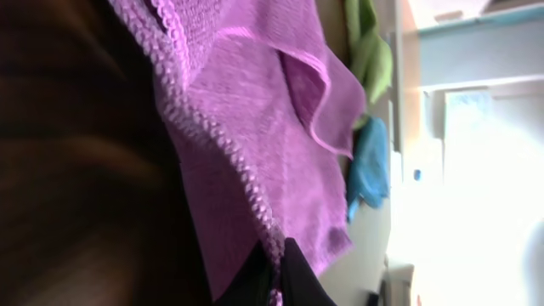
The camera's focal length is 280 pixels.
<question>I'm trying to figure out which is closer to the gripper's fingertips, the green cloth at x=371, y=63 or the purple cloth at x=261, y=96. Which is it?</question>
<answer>the purple cloth</answer>
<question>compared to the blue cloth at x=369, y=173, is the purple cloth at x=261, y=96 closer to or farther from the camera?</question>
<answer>closer</answer>
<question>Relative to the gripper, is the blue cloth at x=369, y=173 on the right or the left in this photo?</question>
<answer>right</answer>
